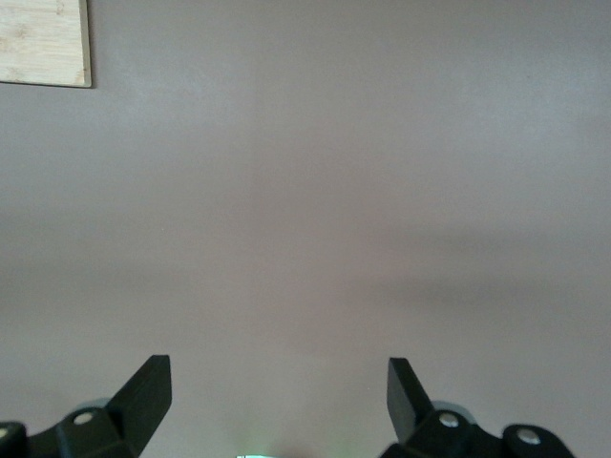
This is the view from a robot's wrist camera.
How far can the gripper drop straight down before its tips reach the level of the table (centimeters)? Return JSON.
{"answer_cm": 41.1}
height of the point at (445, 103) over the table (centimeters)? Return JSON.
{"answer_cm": 0.0}
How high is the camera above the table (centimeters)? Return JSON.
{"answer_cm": 55.7}
